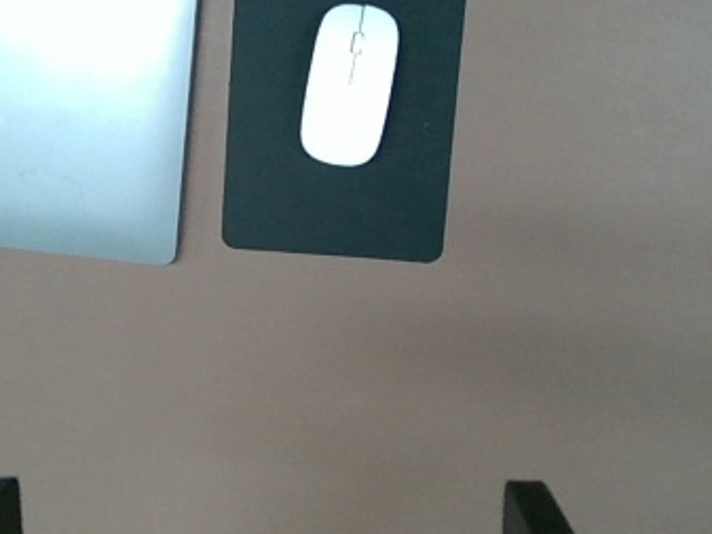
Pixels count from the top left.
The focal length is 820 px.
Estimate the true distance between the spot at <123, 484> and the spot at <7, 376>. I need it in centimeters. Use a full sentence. From the spot at <123, 484> to the spot at <7, 376> it is 12.4 cm.
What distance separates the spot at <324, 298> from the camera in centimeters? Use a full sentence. The distance between the camera and the spot at <324, 298> comes out to 61.9 cm.
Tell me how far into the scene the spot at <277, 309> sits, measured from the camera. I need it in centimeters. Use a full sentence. The spot at <277, 309> sits 61.9 cm from the camera.
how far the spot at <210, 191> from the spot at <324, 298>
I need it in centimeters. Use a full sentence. A straight line from the spot at <210, 191> to the spot at <324, 298> would be 11.7 cm long.
